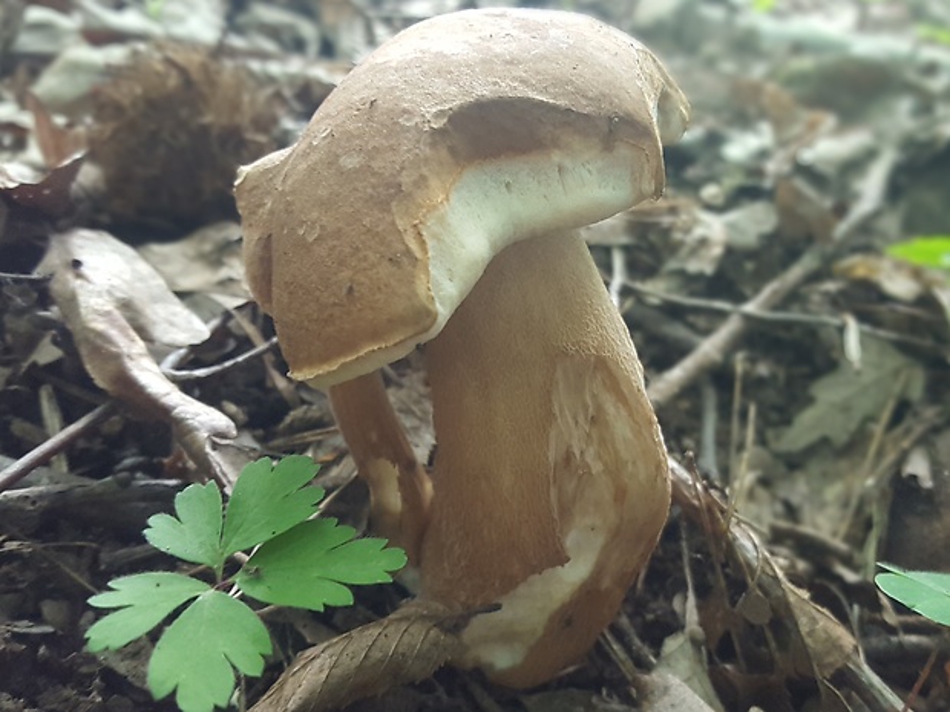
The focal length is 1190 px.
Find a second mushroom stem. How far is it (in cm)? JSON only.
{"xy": [383, 461], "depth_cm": 24.3}
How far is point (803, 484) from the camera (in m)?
0.32
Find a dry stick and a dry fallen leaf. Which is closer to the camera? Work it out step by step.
Dry stick: pixel (783, 317), depth ≈ 34.9 cm
Dry fallen leaf: pixel (120, 328), depth ≈ 24.7 cm
Comparison: 24.7 < 34.9
Closer: dry fallen leaf
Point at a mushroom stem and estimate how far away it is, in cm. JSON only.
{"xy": [538, 463], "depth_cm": 22.9}
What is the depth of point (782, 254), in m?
0.39
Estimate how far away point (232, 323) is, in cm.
28.2
